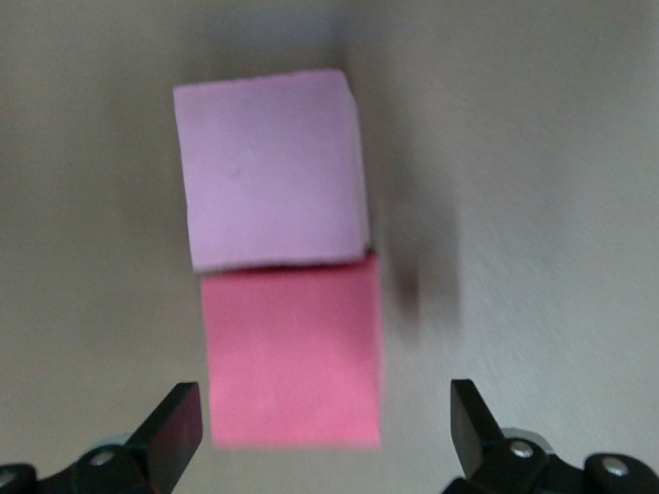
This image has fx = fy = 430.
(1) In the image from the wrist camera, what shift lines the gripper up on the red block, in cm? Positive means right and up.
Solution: (-0.9, 2.1)
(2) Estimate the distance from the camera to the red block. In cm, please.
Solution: 14.4
